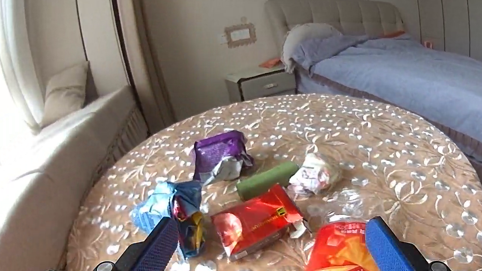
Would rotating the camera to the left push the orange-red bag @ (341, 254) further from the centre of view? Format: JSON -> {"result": "yes"}
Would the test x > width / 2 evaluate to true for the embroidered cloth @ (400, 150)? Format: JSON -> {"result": "yes"}
